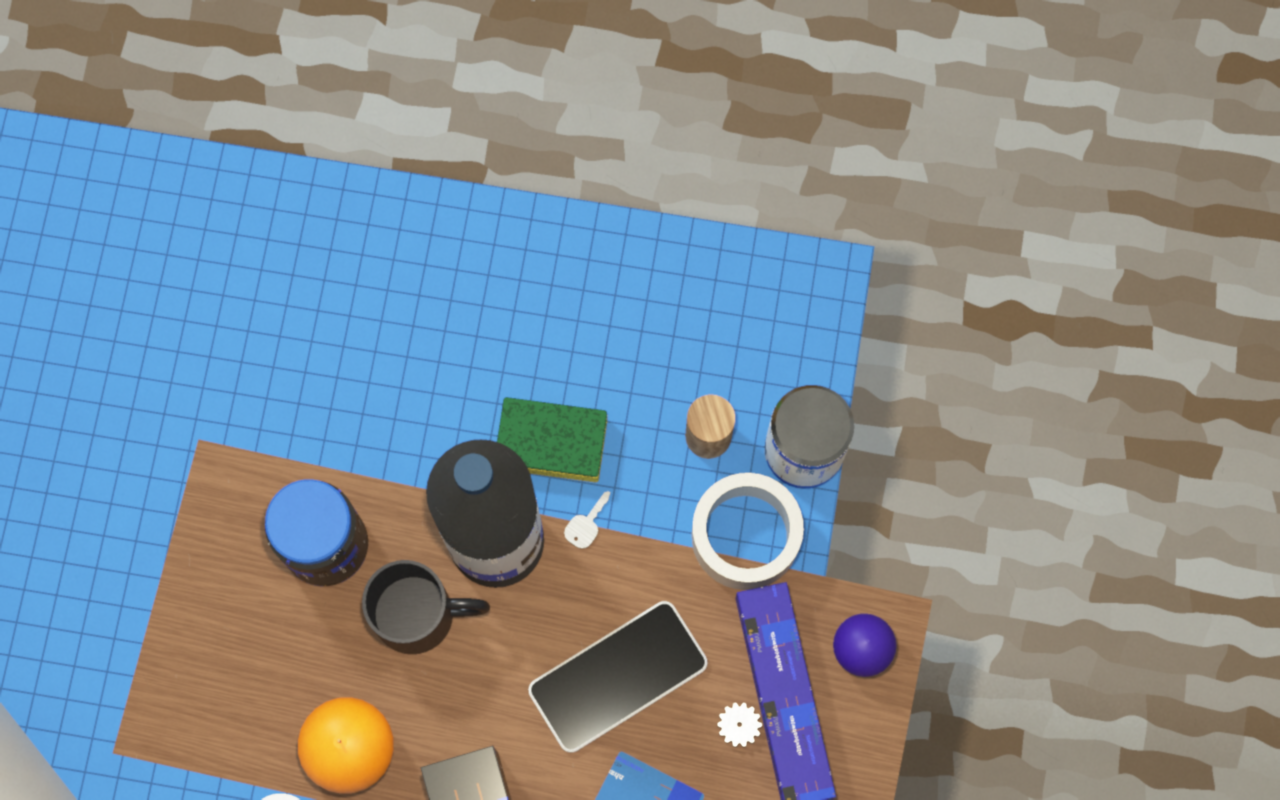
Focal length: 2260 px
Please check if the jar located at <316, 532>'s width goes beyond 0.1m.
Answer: No.
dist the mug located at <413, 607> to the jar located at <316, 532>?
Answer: 0.15m.
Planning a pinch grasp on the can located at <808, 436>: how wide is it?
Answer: 0.07m.
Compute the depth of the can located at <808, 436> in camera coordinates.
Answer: 1.99m.
